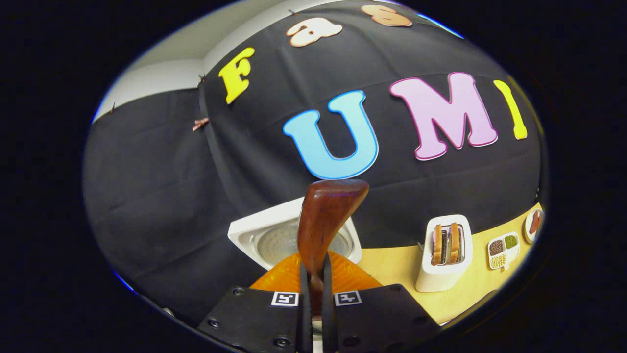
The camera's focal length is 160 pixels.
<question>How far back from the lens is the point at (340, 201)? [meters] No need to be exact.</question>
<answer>0.08 m</answer>
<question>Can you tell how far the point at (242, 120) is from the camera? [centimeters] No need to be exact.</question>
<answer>62 cm</answer>
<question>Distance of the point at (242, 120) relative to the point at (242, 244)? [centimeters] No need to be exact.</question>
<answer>61 cm</answer>
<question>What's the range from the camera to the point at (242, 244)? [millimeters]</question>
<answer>273 mm</answer>
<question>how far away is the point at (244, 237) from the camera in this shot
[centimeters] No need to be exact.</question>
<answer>28 cm</answer>
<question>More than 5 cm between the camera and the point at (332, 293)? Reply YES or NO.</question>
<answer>YES</answer>
